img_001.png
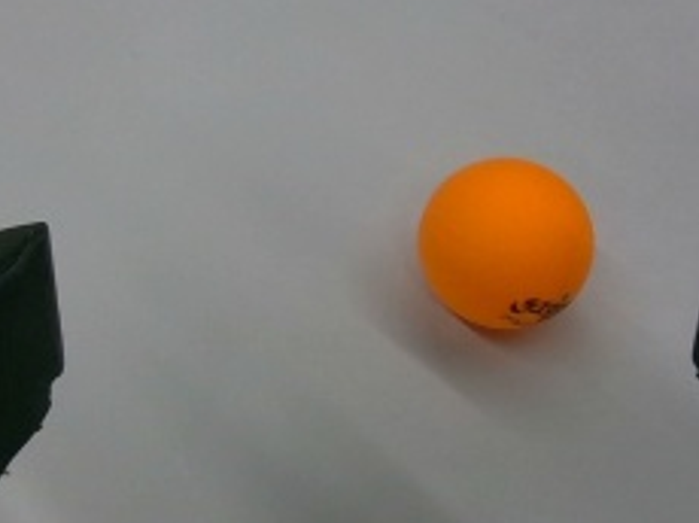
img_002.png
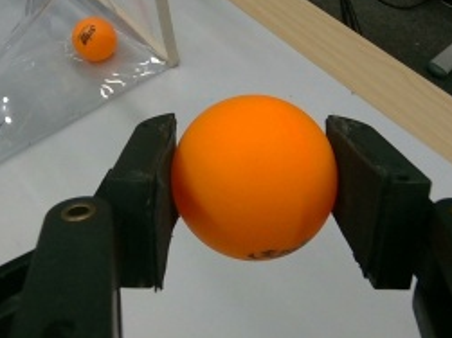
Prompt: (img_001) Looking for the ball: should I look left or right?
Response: Right

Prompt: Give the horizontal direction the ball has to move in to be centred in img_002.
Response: Right

